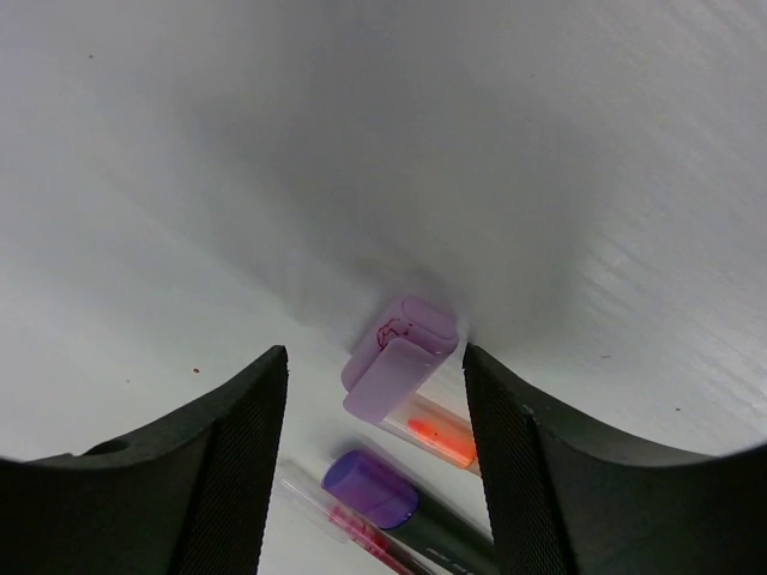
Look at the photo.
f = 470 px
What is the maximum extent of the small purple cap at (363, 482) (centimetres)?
3.7 cm.
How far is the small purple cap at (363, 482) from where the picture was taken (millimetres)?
184 mm.
